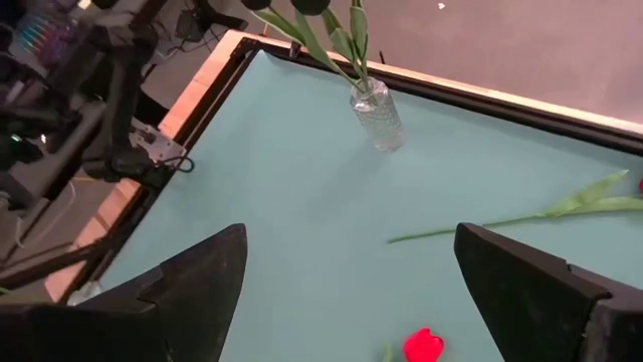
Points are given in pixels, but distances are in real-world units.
[request] Could you work out the distance between the point at column 355, row 313 and the point at column 553, row 333?
[reply] About 40.7 centimetres.
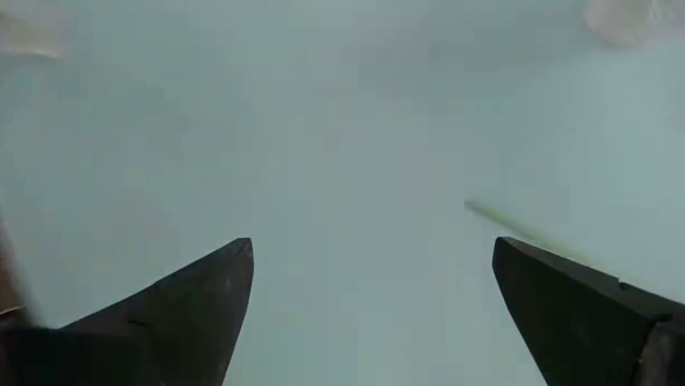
[request] Could you work out the distance between the point at column 66, row 160 and the point at column 238, row 10?
[reply] About 24.7 centimetres.
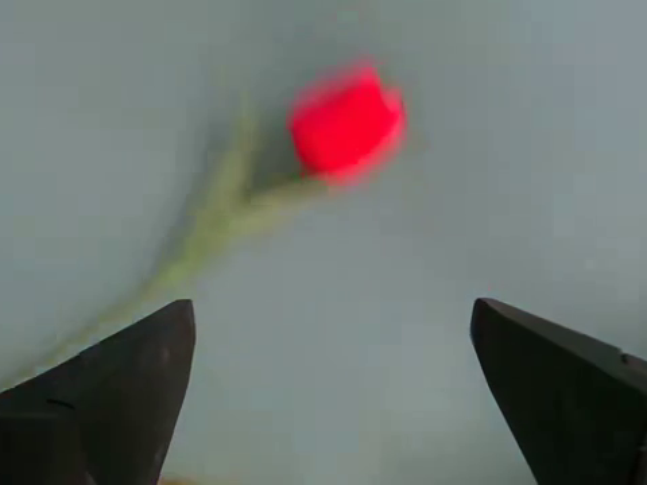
[request] Could you work out the distance between the point at column 489, row 345 and the point at column 256, row 210?
[reply] About 13.1 centimetres.
